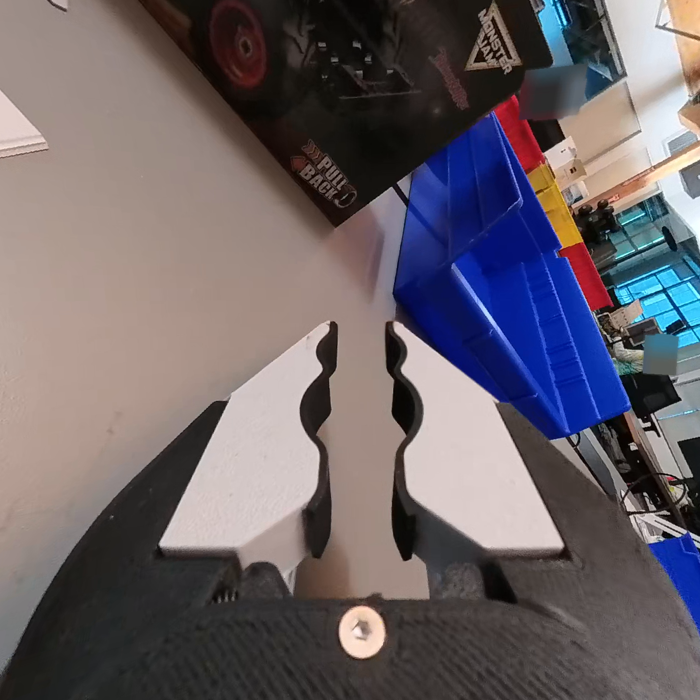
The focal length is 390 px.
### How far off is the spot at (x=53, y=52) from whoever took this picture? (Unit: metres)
0.144

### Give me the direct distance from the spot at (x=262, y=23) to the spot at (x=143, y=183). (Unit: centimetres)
10.6

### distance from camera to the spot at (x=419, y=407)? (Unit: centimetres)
9.2

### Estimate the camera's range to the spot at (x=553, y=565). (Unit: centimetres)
5.9

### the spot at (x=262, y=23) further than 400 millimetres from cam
no

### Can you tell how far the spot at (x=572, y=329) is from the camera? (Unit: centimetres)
40.5

